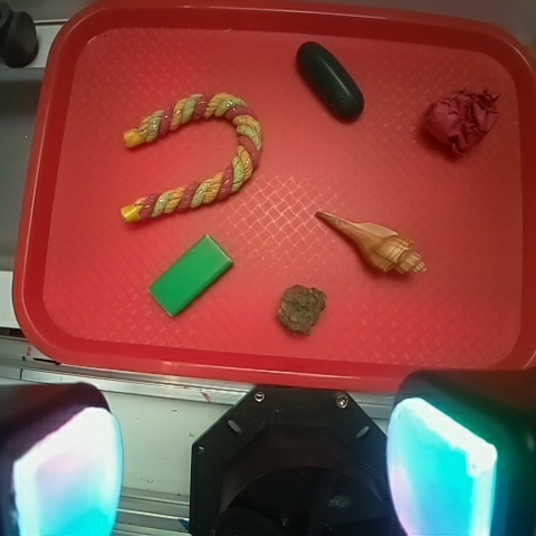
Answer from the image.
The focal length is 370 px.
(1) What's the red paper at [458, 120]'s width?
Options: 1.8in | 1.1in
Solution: 1.8in
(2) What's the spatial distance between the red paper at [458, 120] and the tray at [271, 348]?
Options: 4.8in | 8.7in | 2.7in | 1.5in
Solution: 8.7in
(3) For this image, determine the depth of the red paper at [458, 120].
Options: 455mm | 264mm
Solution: 264mm
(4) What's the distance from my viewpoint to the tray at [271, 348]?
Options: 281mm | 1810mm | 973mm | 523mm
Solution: 281mm
